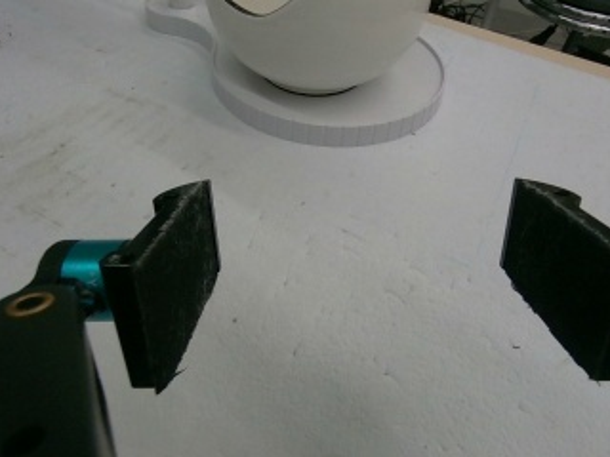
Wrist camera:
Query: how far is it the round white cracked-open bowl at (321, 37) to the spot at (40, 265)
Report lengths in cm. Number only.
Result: 17.4
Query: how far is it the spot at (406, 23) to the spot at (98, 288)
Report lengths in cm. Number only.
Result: 21.1
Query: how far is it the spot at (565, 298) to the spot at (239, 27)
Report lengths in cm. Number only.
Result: 20.3
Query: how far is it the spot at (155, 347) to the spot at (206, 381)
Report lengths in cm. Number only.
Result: 9.0
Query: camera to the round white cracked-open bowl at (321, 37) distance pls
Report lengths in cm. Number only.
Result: 21.0
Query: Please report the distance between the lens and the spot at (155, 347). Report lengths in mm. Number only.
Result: 78
